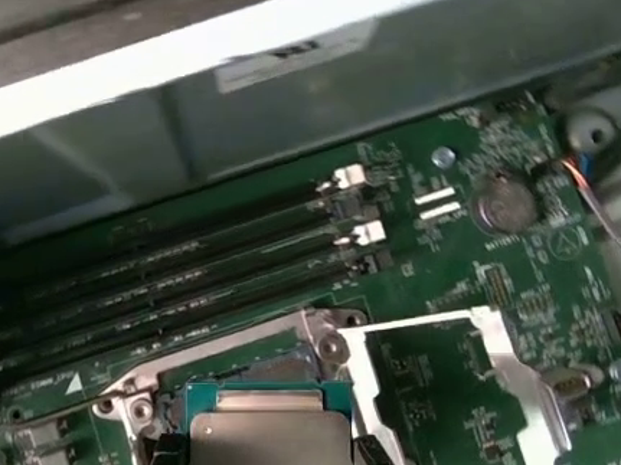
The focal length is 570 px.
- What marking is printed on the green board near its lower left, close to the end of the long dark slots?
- A small solid white triangle is printed there.
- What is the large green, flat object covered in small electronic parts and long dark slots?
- A computer motherboard
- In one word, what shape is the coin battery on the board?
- Round
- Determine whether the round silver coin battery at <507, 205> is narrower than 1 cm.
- No
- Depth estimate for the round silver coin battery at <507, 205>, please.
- ~20 cm
